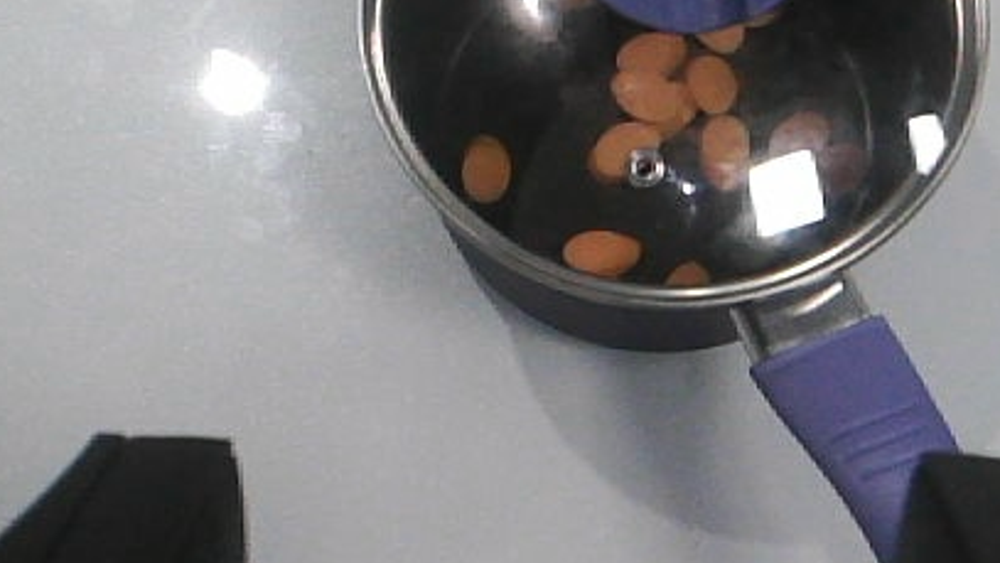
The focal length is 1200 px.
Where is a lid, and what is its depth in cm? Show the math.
Location: (669, 92)
Edge pixels: (364, 28), (984, 28)
Span in the image = 984 - 364 = 620 px
Physical span: about 16.9 cm
Distance from the camera = focal length * physical span / span in the image = 1200 * 16.9 / 620 = 32.7 cm
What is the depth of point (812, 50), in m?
0.355
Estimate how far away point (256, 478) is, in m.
0.387
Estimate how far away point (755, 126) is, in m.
0.347
